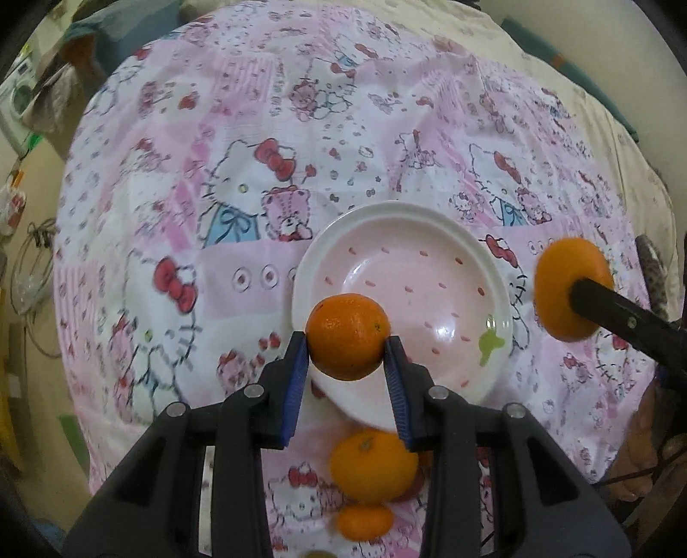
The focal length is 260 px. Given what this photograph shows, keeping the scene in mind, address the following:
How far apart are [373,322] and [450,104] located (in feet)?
1.317

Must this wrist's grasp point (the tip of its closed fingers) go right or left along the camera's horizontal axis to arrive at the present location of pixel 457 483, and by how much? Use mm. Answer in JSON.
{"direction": "right", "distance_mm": 26}

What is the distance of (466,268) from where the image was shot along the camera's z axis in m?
0.245

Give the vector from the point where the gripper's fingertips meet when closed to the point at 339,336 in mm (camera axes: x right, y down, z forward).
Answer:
(-2, -9, -19)

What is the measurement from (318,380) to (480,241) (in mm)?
200

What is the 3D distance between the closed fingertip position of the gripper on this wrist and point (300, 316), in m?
0.063

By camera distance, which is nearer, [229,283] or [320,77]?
[229,283]

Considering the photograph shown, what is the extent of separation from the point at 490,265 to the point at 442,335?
8.7cm

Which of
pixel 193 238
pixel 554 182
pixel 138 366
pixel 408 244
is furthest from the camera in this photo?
pixel 554 182

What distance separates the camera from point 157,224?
182mm

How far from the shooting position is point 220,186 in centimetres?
22.1

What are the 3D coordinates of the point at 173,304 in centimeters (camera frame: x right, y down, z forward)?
(-13.1, 2.2, 17.1)

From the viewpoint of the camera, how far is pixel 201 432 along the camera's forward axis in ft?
0.198

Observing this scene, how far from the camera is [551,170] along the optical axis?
0.304m

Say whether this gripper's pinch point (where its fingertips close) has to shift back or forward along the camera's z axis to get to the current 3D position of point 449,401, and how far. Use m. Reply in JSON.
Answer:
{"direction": "back", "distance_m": 0.058}

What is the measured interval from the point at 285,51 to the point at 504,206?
40.3 cm

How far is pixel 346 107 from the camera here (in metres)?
0.290

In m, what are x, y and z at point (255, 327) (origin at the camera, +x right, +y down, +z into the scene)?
(-0.067, 0.039, 0.187)

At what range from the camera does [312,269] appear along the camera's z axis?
0.204 m

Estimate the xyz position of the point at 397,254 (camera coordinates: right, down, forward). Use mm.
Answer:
(50, -20, 246)

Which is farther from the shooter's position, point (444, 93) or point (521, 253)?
point (444, 93)

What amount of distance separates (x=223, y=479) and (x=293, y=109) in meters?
0.363

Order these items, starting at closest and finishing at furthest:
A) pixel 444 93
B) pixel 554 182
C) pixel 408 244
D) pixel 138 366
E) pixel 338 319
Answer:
pixel 338 319
pixel 138 366
pixel 408 244
pixel 554 182
pixel 444 93

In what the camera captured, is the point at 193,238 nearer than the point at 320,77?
Yes

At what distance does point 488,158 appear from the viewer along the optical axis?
31.4 cm

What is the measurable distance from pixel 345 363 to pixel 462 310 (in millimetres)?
169

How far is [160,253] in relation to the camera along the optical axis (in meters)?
0.176
